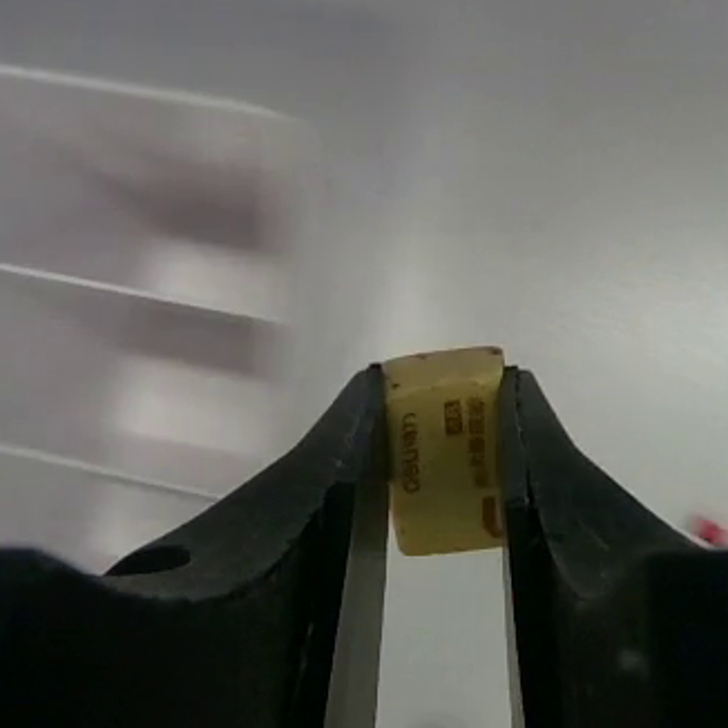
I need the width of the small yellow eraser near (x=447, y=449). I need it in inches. 0.5
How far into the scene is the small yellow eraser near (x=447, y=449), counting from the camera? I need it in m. 0.126
